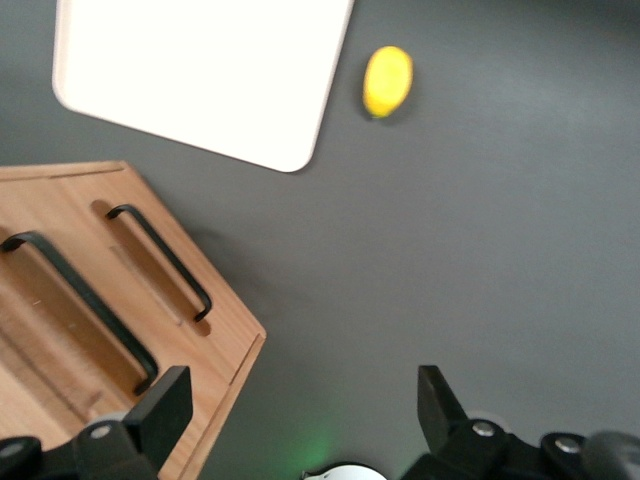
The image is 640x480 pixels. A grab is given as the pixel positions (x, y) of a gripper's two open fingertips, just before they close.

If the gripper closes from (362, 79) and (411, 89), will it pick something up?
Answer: Yes

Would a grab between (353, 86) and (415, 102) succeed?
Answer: Yes

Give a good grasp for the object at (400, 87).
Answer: [[359, 78], [414, 90]]

